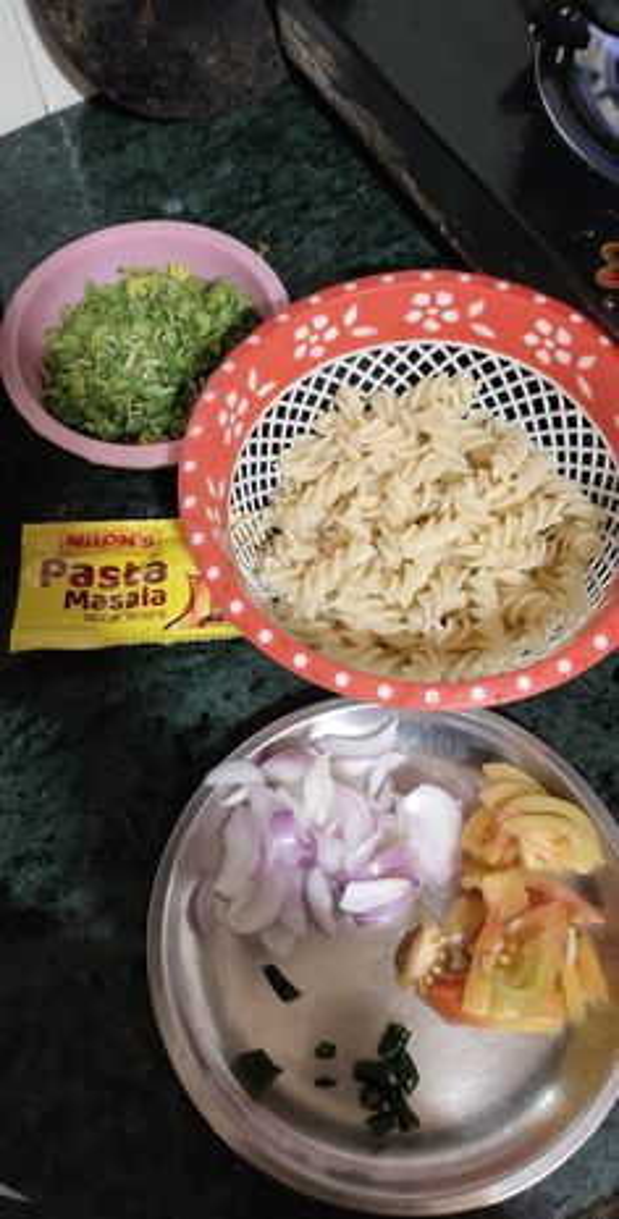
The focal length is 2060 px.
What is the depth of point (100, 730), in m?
0.981
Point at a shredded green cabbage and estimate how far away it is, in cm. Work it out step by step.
Pixel: (140, 352)
Edges: (51, 412), (237, 289)
Span in the image = √((237 − 51)² + (412 − 289)²) = 223 px
True span ≈ 11.4 cm
Depth = focal length × true span / span in the image = 2060 × 11.4 / 223 = 105.3 cm
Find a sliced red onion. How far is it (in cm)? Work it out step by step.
Pixel: (329, 837)
Edges: (221, 866), (455, 803)
Span in the image = √((455 − 221)² + (866 − 803)²) = 242 px
True span ≈ 10.8 cm
Depth = focal length × true span / span in the image = 2060 × 10.8 / 242 = 91.9 cm
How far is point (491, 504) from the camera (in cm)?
91.5
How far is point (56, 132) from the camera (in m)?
1.184
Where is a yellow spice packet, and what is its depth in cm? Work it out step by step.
Pixel: (111, 588)
Edges: (19, 583), (208, 593)
Span in the image = √((208 − 19)² + (593 − 583)²) = 189 px
True span ≈ 9.1 cm
Depth = focal length × true span / span in the image = 2060 × 9.1 / 189 = 99.2 cm
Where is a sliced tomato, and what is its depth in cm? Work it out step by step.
Pixel: (499, 1021)
Edges: (426, 994), (562, 1026)
Span in the image = √((562 − 426)² + (1026 − 994)²) = 140 px
True span ≈ 6.0 cm
Depth = focal length × true span / span in the image = 2060 × 6.0 / 140 = 88.3 cm
